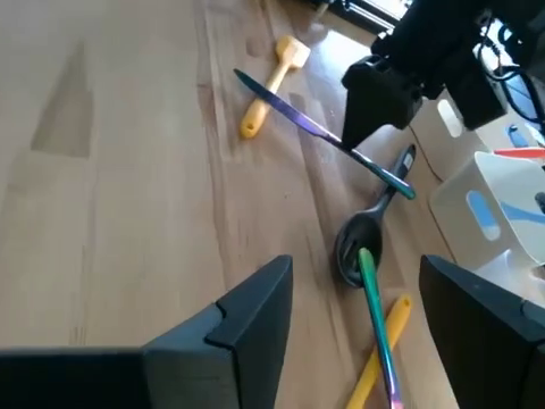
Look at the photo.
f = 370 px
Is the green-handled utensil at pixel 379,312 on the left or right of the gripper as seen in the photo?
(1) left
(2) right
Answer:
2
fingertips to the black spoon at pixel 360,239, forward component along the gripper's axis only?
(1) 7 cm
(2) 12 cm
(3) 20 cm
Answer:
3
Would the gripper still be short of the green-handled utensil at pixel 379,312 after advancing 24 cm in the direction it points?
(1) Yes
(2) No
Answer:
2
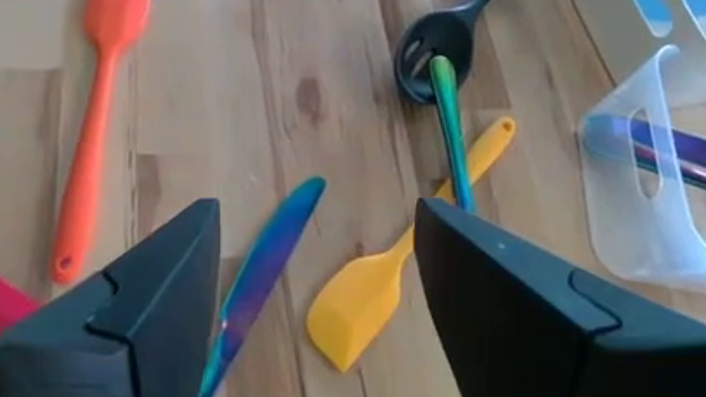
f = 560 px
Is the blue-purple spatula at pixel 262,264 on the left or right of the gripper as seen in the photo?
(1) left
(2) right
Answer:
1
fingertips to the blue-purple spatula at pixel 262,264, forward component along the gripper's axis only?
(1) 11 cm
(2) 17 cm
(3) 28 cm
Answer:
2
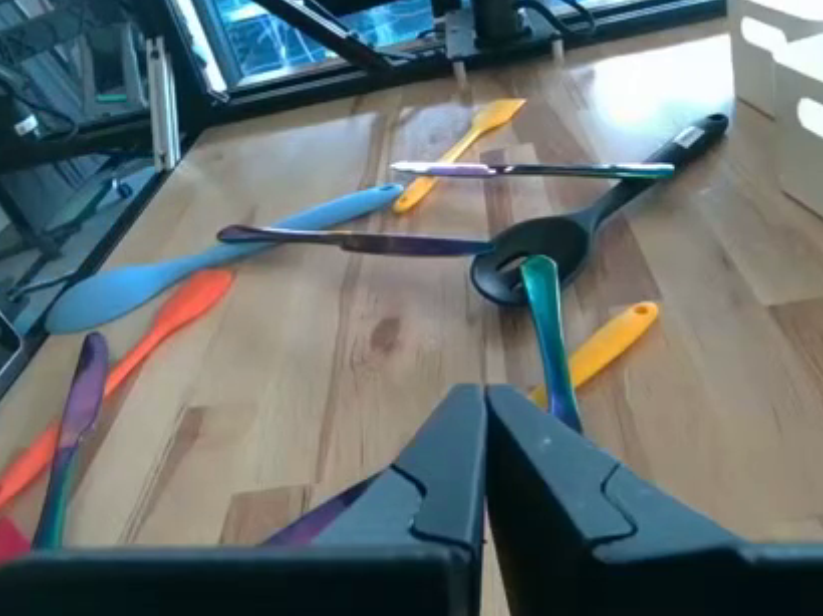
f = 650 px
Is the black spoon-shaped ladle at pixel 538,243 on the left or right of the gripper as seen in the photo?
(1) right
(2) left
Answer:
1
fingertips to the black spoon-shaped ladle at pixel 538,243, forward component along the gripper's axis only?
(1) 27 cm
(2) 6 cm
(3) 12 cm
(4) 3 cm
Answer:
1
